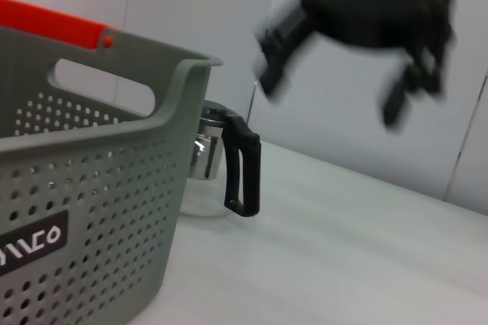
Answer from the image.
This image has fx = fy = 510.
1. I'm curious how long the black loop handle at (x=238, y=137) is. No need to be exact. Write numbers in words.
Eleven centimetres.
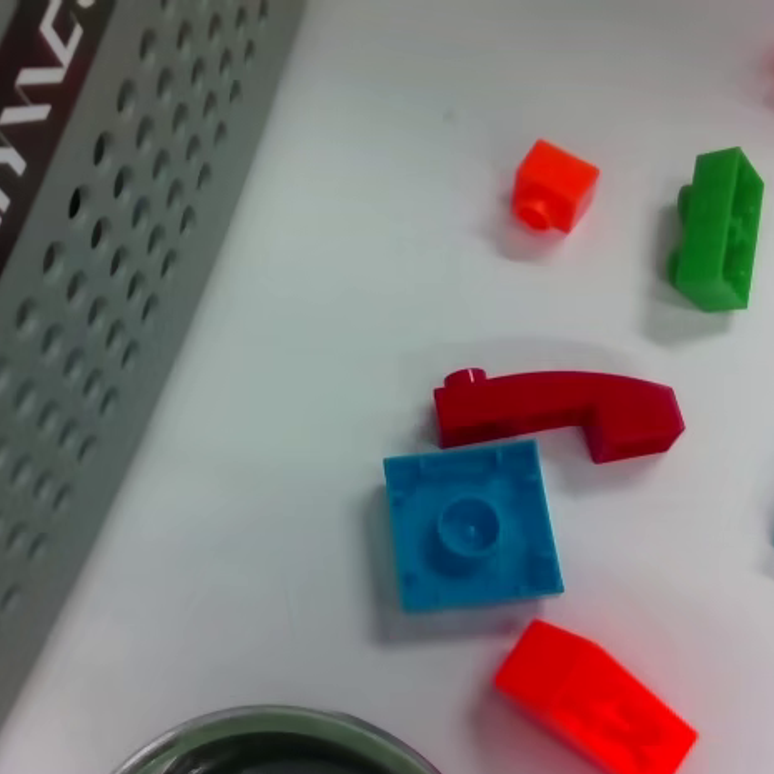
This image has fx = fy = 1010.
2. I'm curious how long the green block at (x=709, y=265) is. No need to be exact. Write numbers in words.
Four centimetres.
